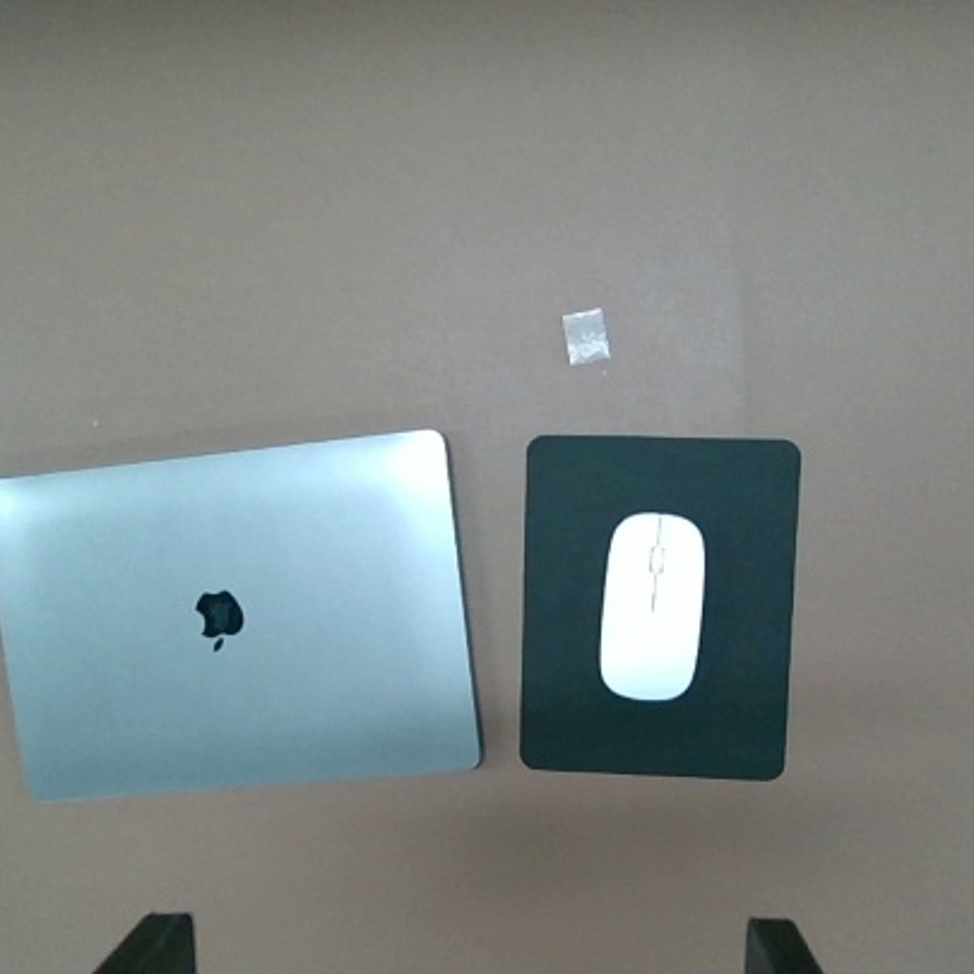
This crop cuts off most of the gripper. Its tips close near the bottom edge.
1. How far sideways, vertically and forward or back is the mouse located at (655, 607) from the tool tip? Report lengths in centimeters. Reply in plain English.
Head 8.4 cm right, 1.5 cm up and 40.2 cm forward.
